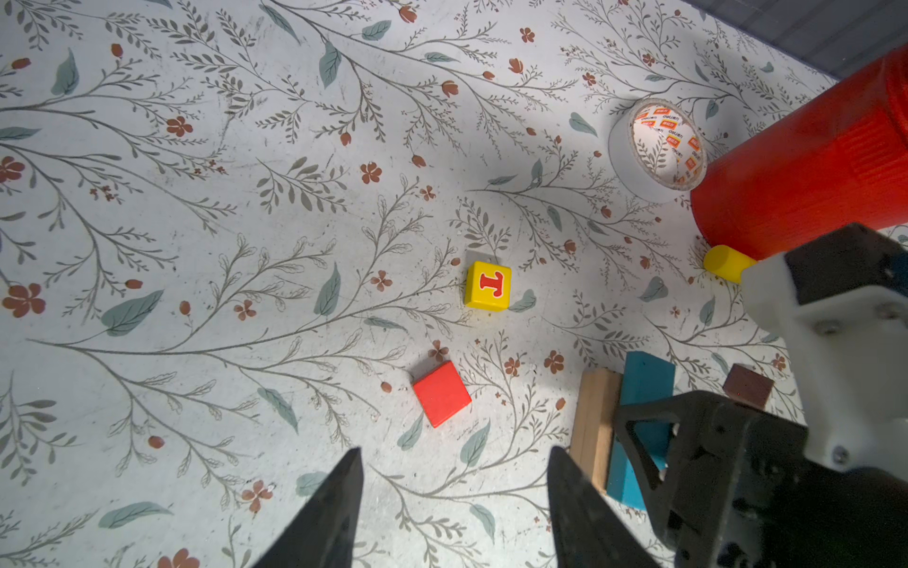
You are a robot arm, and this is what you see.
Q: Does a band rising from the image's bottom edge touch the yellow tube before it touches the tape roll?
A: yes
Q: To centre the tape roll in view, should the wrist camera pan left or right?
A: right
Q: If someone claimed the red cube at pixel [442, 395] is smaller than the tape roll, would they be in error?
A: no
Q: Which one is the better candidate to cover up the other by being placed over it, the tape roll or the red cube at pixel [442, 395]?
A: the tape roll
Q: For an observer opposite the camera and looking at it, does the red cube at pixel [442, 395] appear to the left of the yellow tube?
A: no
Q: After rotating the image a quarter turn to the right, would the tape roll sit below or above the red cube at pixel [442, 395]?
A: below
